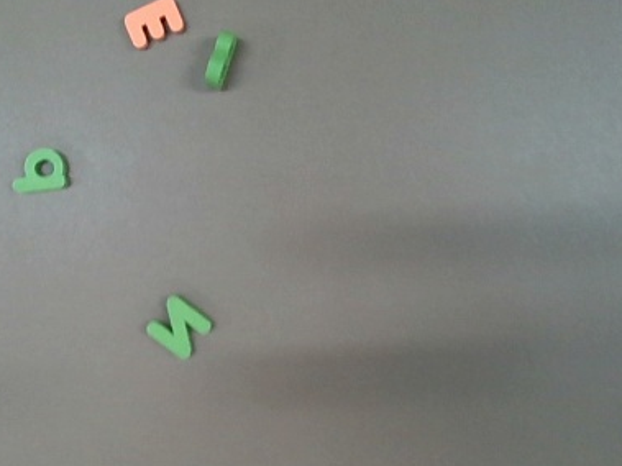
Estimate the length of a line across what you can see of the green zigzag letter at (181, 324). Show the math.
Real size ≈ 3.0 cm
Opposite edges: (164, 346), (194, 308)
Size in pixels = √((194 - 164)² + (346 - 308)²) = 48 px
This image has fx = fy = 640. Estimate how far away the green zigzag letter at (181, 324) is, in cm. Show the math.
Depth = focal length × real size / size in pixels = 640 × 3.0 / 48 = 40.0 cm
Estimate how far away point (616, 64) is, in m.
0.370
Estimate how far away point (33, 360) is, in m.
0.408
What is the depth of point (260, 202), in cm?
38.9
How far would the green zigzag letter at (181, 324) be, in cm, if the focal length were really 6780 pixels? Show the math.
Depth = focal length × real size / size in pixels = 6780 × 3.0 / 48 = 423.8 cm
